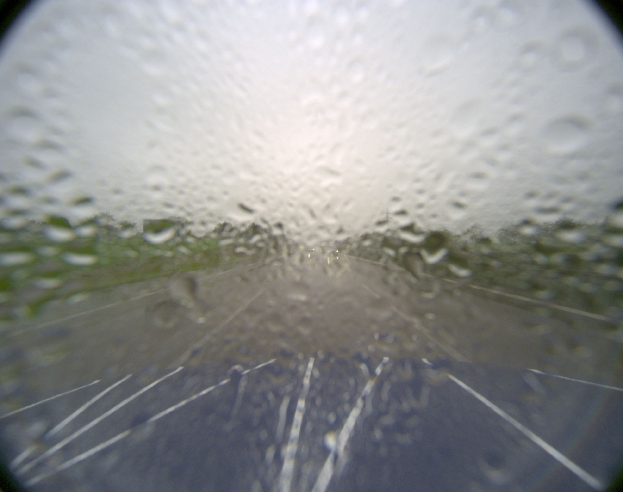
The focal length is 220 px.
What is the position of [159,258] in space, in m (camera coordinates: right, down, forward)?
(-14.63, 0.94, 20.89)

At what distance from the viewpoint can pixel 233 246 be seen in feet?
138

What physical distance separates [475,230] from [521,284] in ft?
286

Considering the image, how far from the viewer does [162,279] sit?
12864mm

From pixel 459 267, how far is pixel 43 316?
14.7 metres

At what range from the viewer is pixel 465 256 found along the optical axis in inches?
400

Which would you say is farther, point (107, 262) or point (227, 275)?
point (107, 262)

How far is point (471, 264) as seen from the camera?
944 centimetres

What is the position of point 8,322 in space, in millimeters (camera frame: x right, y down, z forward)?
(-7573, 1844, 5450)

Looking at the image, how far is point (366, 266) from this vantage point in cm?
1658

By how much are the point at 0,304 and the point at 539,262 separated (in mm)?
18575

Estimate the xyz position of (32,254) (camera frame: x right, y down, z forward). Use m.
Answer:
(-29.14, 0.60, 22.75)

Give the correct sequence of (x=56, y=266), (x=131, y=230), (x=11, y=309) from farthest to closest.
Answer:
(x=131, y=230) → (x=56, y=266) → (x=11, y=309)

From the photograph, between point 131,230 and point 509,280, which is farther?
point 131,230

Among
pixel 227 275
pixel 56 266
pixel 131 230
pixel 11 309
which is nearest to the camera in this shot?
pixel 11 309

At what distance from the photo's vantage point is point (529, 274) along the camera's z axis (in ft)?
23.0

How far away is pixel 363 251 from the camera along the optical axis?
31.5 meters

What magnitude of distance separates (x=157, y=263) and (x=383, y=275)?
63.2 ft

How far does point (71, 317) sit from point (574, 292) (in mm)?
13051

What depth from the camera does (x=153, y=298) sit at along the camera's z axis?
782 centimetres

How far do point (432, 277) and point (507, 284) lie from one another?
14.6 feet

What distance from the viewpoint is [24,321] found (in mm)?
5400

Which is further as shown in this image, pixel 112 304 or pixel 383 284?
pixel 383 284
